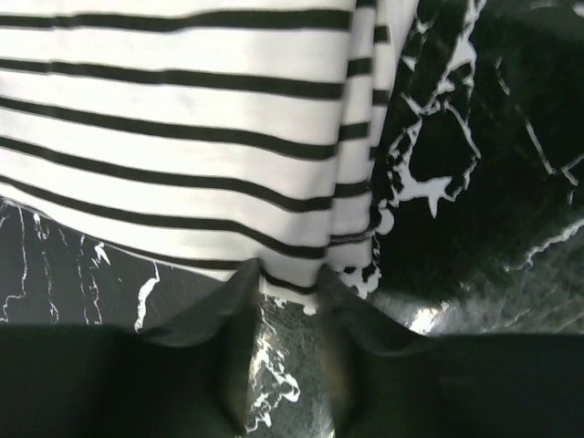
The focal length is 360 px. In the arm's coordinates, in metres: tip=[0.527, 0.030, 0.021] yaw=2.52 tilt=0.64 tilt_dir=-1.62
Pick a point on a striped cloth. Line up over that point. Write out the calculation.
Striped cloth: pixel (199, 134)
Spot straight below the gripper: (288, 268)
Error right in the image ~ -0.030 m
Error up in the image ~ 0.054 m
Image right, in the arm's axes = (cos(yaw), sin(yaw)) = (cos(2.52), sin(2.52)) = (-0.813, 0.582)
Image up, in the arm's axes = (-sin(yaw), cos(yaw)) = (-0.582, -0.813)
Move = error right * image right + error up * image up = -0.030 * (-0.813, 0.582) + 0.054 * (-0.582, -0.813) = (-0.007, -0.061) m
New position = tip + move = (0.527, 0.030) + (-0.007, -0.061) = (0.520, -0.031) m
Distance to move = sqrt((-0.007)**2 + (-0.061)**2) = 0.061 m
Already lined up (within 0.02 m)? 0.061 >= 0.02, so no
